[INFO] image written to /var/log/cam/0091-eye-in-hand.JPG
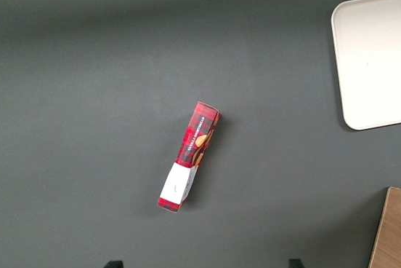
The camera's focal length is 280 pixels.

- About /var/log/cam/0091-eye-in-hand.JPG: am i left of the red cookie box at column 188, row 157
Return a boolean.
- false
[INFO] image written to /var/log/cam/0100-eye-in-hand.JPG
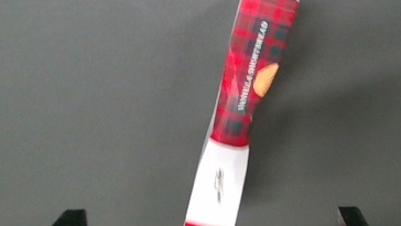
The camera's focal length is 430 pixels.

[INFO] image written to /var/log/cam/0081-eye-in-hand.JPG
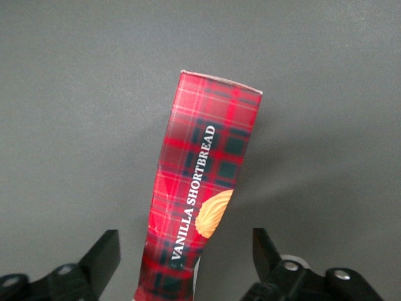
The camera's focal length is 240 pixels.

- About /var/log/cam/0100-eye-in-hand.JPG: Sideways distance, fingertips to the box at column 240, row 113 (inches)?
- right by 0.5 inches
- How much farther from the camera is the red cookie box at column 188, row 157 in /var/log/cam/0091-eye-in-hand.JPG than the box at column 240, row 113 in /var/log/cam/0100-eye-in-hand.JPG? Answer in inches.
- 7.8 inches
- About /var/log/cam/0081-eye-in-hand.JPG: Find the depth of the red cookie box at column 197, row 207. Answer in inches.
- 4.8 inches
